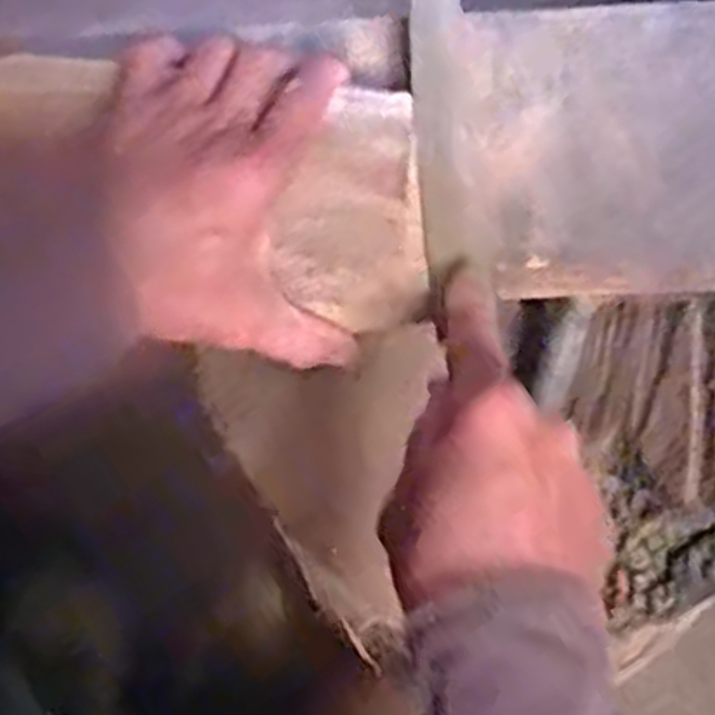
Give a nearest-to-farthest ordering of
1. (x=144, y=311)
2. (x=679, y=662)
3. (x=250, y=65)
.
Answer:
(x=144, y=311)
(x=250, y=65)
(x=679, y=662)

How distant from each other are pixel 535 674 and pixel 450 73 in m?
0.302

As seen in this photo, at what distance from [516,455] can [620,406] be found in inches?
11.46

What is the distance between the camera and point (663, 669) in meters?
0.853

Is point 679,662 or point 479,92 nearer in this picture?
point 479,92

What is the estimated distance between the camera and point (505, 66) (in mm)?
521

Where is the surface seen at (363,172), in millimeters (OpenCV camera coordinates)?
(3, -79, 463)

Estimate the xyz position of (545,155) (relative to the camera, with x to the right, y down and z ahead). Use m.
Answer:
(0.089, -0.094, 0.504)

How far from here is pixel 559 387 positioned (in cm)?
63.7

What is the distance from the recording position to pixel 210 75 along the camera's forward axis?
1.509ft

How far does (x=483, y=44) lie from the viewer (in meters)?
0.524

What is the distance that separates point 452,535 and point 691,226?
0.742 feet

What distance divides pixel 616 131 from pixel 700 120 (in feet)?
0.136

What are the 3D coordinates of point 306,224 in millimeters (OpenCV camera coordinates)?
(-22, -55, 453)

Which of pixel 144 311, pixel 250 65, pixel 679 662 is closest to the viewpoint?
pixel 144 311

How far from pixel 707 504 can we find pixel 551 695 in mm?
273

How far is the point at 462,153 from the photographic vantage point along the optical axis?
0.477m

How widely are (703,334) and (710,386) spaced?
0.109 ft

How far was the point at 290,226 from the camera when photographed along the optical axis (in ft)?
1.479

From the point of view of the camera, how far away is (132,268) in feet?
1.369

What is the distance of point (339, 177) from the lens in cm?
46.2
